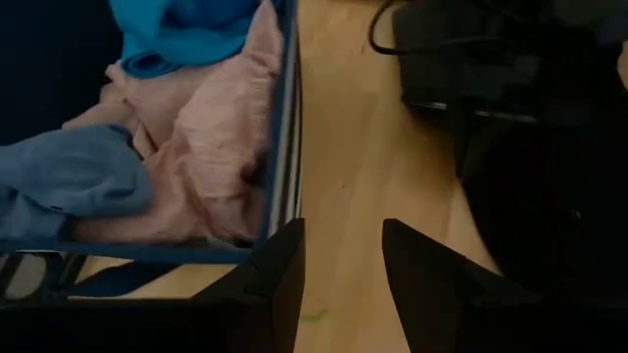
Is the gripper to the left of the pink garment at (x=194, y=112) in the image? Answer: no
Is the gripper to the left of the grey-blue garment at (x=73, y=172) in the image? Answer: no
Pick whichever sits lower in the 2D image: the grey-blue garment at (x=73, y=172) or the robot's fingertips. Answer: the robot's fingertips
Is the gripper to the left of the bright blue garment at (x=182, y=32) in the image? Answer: no
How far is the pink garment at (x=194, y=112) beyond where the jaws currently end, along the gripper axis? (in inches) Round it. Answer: 6 in
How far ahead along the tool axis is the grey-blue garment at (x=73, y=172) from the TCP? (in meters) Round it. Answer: 0.13 m
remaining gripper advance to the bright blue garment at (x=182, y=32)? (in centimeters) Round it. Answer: 21 cm
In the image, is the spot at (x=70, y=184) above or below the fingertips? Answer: above
